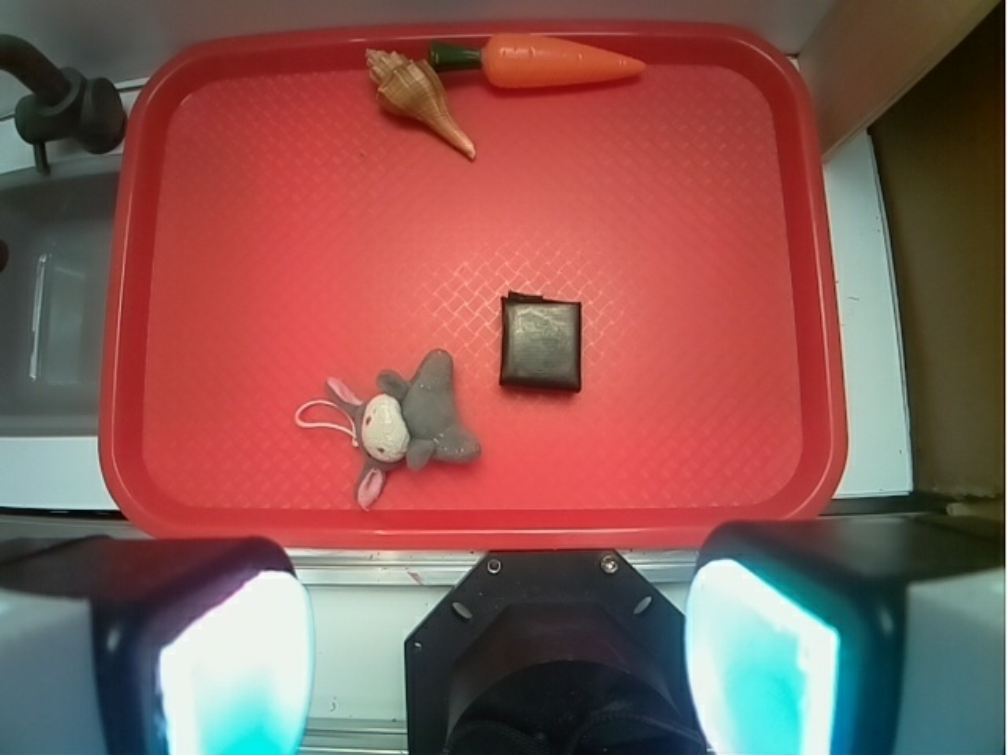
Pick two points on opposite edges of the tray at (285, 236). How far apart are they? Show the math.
Actual size ≈ 41.6 cm
Edges: (110, 284), (833, 284)
Size in pixels = 833 - 110 = 723 px
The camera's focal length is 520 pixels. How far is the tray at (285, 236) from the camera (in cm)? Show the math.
Depth = focal length × actual size / size in pixels = 520 × 41.6 / 723 = 29.9 cm
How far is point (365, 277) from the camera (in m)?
0.302
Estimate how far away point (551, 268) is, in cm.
29.6
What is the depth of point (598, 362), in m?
0.290
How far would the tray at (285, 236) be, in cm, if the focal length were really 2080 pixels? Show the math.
Depth = focal length × actual size / size in pixels = 2080 × 41.6 / 723 = 119.7 cm
